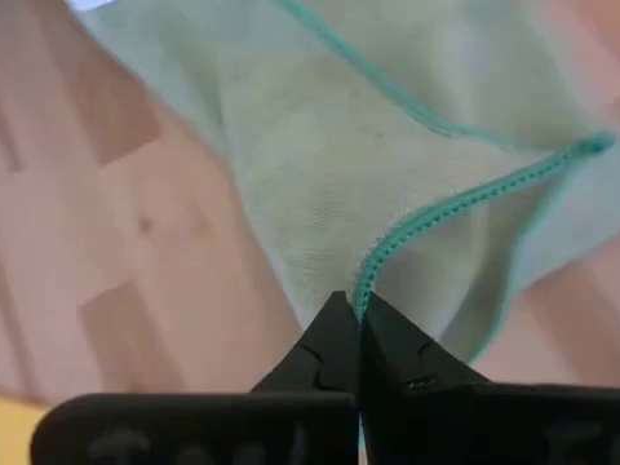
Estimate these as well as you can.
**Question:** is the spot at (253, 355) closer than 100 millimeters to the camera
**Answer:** nope

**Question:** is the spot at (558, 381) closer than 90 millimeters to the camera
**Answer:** nope

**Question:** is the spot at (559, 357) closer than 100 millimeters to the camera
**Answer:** nope

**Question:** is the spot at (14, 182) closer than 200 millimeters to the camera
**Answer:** nope

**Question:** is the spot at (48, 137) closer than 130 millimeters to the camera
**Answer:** nope

